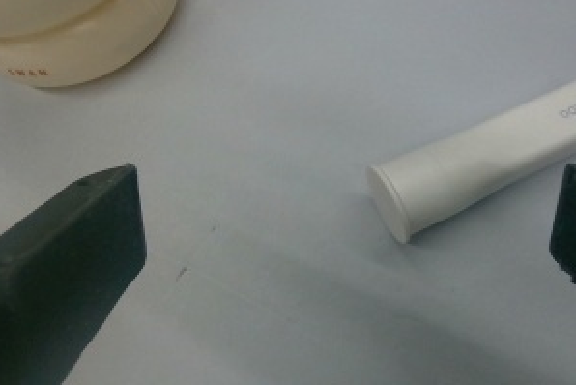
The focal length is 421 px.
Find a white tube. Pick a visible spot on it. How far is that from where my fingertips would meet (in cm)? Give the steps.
Where the fingertips would meet: at (339, 184), depth ≈ 11.2 cm
White tube: at (503, 148), depth ≈ 12.4 cm
Forward = object depth - fingertip depth = 12.4 - 11.2 = 1.2 cm
Right of the fingertips ≈ 5.0 cm
Down from the fingertips ≈ -1.0 cm
Total distance = √(forward² + right² + down²) = √(1.2² + 5.0² + (-1.0)²) = 5.2 cm
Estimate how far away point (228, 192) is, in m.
0.157
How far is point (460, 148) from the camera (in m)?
0.126
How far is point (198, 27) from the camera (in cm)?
20.1
